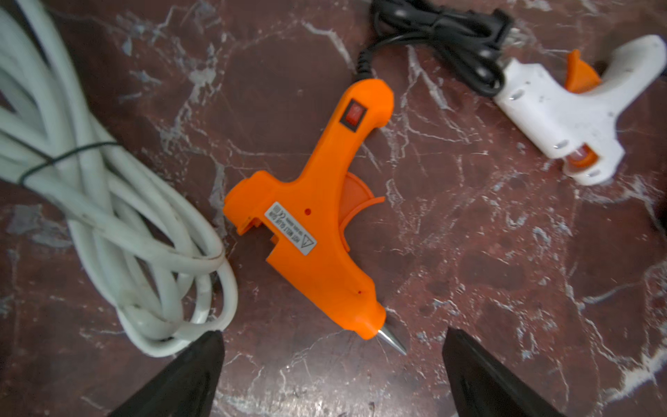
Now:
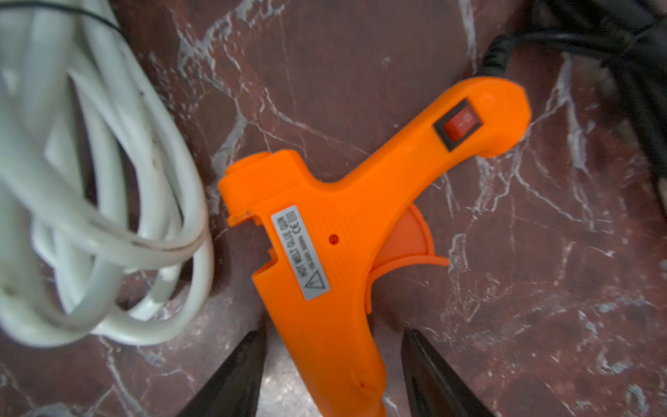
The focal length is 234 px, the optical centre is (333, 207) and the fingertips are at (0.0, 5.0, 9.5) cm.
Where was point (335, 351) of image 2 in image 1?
[334, 278]
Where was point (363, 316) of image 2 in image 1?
[344, 252]
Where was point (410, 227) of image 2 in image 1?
[353, 186]
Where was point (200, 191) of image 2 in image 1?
[209, 226]
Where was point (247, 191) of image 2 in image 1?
[243, 206]
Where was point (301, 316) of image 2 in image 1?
[306, 266]
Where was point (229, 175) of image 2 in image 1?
[227, 202]
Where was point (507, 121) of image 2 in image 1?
[380, 102]
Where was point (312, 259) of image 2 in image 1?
[299, 229]
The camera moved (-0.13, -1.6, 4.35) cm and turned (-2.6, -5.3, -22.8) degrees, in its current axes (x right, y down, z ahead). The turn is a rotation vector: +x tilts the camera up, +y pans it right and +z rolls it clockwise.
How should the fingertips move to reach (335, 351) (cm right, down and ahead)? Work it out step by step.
Match in image 1: (334, 278)
Lens distortion: small
With the camera's turn undone = (334, 278) rotated by (2.6, 5.3, 22.8) degrees = (330, 266)
Disparity in y = 266 - 351 = -85 px
Pixels from centre = 266 - 207 = 59 px
Depth = (focal length × move down - pixels from centre × move ahead) / disparity = (234 × (-1.6) - 59 × 4.35) / (-85) = (-374.4 - 256.65) / (-85) = -631.05 / (-85) = 7.4 cm
Right of the camera ≈ 0.1 cm
Down from the camera ≈ 4.3 cm
From the fingertips = (right, down, depth) - fingertips = (0.1, 4.3, 7.4) - (0.0, 5.0, 9.5) = (0.1, -0.7, -2.1) cm
Would closing now pinch that exact spot? maybe
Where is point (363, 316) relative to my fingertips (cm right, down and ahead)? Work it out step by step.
Match in image 1: (344, 252)
Lens distortion: small
With the camera's turn undone = (344, 252) rotated by (2.6, 5.3, 22.8) degrees = (349, 247)
Disparity in y = 247 - 316 = -69 px
Pixels from centre = 247 - 207 = 40 px
Depth = (focal length × move down - pixels from centre × move ahead) / disparity = (234 × (-1.6) - 40 × 4.35) / (-69) = (-374.4 - 174) / (-69) = -548.4 / (-69) = 7.9 cm
Right of the camera ≈ 1.0 cm
Down from the camera ≈ 3.5 cm
From the fingertips = (right, down, depth) - fingertips = (1.0, 3.5, 7.9) - (0.0, 5.0, 9.5) = (1.0, -1.5, -1.6) cm
Would closing now pinch that exact spot? no
